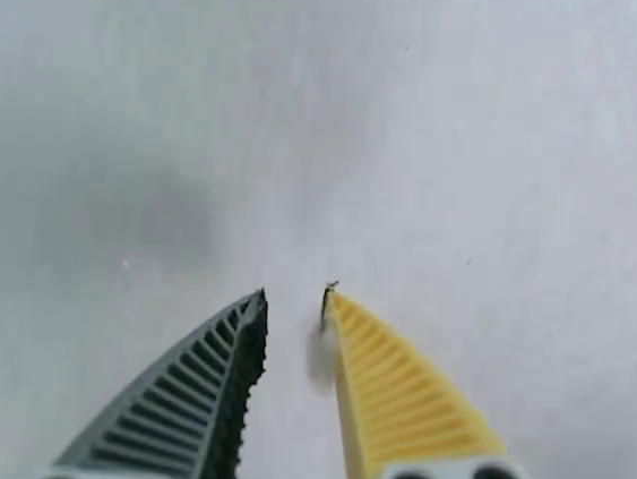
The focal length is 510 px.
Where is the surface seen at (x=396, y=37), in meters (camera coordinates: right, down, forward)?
(0.023, -0.059, 0.148)

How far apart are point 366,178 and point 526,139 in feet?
0.163

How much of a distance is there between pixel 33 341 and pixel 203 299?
5.0cm

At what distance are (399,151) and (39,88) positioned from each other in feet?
0.343

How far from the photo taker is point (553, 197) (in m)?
0.157

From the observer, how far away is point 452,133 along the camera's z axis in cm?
15.2

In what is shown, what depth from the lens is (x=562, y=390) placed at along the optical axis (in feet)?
0.534

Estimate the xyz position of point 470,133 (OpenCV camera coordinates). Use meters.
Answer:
(0.045, -0.032, 0.153)

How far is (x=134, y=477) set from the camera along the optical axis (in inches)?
2.82

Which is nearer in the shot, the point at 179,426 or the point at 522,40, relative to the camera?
the point at 179,426

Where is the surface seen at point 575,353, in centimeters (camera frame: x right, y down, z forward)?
(8.0, 3.6, 16.2)

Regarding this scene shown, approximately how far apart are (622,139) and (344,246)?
9.0cm

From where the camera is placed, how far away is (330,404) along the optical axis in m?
0.157

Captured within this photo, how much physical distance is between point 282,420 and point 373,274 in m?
0.052

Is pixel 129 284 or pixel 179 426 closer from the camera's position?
pixel 179 426

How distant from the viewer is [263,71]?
0.479 feet

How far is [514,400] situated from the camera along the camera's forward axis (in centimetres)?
16.2

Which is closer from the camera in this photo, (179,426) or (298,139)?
(179,426)

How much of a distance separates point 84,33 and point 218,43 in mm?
38

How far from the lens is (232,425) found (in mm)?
97

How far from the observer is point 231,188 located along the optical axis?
14.8 cm
